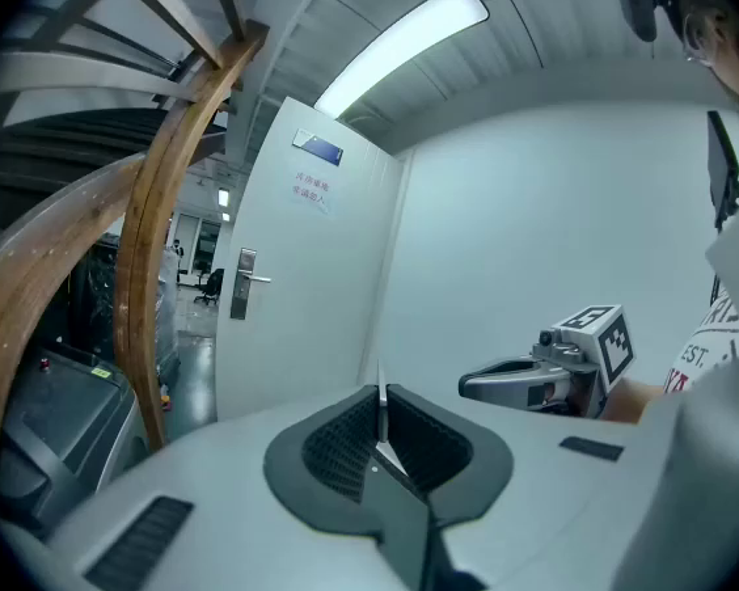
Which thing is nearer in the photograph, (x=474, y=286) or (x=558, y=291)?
(x=558, y=291)

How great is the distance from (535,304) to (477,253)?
1.154ft

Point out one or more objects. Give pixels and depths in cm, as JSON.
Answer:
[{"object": "white door", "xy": [308, 311], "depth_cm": 108.9}]

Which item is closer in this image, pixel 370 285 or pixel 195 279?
pixel 370 285

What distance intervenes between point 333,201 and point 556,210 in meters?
1.111

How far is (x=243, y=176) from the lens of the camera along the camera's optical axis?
258.9 centimetres

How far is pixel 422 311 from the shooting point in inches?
41.60

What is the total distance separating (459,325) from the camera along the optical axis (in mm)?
895

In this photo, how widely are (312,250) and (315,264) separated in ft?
0.240

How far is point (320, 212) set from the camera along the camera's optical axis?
1.030 meters

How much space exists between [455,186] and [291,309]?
113.6 cm

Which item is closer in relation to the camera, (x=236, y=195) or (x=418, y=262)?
(x=418, y=262)

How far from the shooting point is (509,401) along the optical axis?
0.143m

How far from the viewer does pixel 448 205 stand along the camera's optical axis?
3.260 ft

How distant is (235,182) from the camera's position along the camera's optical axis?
279.0cm

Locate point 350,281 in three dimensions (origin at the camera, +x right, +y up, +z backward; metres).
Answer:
(-0.117, 0.088, -1.204)

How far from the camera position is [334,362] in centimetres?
122.8

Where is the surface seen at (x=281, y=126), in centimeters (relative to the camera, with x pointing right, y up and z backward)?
(-47.8, 88.6, -80.8)
